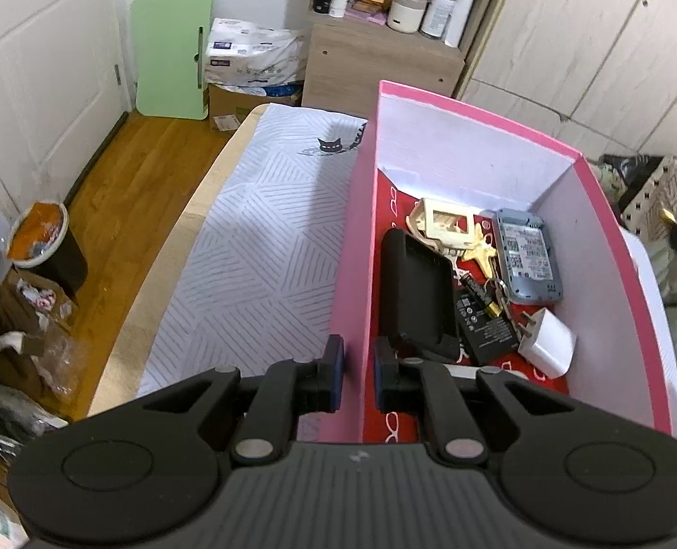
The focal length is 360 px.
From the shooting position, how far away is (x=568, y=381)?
10.08 inches

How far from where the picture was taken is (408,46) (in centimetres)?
87.3

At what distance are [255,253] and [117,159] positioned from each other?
1.36 metres

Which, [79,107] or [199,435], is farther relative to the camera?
[79,107]

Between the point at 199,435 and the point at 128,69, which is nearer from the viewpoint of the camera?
the point at 199,435

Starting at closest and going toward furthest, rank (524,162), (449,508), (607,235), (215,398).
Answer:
(449,508) < (215,398) < (607,235) < (524,162)

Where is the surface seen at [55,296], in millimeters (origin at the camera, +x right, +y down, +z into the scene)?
(-824, 70, 807)

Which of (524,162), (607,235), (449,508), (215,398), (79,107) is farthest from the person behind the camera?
(79,107)

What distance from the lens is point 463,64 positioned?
2.909 ft

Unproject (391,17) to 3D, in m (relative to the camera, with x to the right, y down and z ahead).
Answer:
(0.146, -0.753, 0.858)

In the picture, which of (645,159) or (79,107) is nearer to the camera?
(645,159)

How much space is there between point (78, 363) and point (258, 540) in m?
1.13

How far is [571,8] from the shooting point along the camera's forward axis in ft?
2.06

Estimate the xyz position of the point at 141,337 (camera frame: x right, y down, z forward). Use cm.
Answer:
(-14.7, 4.7, 23.8)

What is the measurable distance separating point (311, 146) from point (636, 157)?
1.33 metres

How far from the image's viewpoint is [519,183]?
31.6 centimetres

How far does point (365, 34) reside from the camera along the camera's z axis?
0.86 m

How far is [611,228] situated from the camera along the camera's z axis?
23.5 cm

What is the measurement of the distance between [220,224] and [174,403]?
0.24m

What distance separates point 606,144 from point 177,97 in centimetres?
176.0

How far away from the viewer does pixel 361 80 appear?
39.10 inches

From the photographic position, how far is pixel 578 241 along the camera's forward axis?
27.8 centimetres

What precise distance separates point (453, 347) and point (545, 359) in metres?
0.09
